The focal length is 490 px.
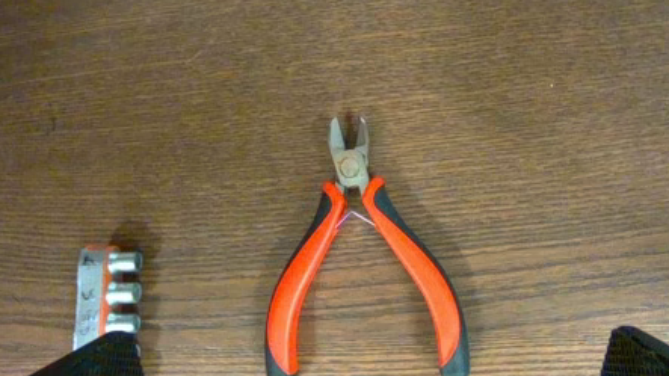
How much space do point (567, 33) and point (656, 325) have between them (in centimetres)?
11.8

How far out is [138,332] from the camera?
214 mm

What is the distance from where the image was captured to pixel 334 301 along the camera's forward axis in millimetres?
198

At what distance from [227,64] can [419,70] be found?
3.36 inches

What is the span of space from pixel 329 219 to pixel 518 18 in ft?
0.372

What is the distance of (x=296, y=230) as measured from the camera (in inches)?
8.08

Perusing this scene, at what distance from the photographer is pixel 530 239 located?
184mm

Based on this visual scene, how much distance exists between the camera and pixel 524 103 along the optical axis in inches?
7.53

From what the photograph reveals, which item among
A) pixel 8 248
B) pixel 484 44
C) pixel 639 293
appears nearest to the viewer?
pixel 639 293

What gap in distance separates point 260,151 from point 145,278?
0.240 feet

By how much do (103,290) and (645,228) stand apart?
21.3 cm

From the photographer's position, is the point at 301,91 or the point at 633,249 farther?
the point at 301,91

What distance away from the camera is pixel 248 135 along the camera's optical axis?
216 mm

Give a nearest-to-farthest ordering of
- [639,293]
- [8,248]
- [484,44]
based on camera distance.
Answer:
1. [639,293]
2. [484,44]
3. [8,248]

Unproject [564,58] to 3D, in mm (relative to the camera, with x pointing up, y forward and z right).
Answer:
(53, 190, 93)

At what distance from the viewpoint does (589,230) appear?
7.08 inches

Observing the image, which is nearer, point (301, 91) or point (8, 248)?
point (301, 91)

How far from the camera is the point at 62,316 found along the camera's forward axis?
0.732 ft

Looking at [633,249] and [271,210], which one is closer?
[633,249]

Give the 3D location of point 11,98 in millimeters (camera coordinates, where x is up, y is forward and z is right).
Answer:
(42, 244, -153)

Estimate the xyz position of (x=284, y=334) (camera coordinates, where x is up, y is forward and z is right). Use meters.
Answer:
(-0.055, 0.187, -0.018)

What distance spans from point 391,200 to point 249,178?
61 millimetres

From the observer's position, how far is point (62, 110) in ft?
0.779
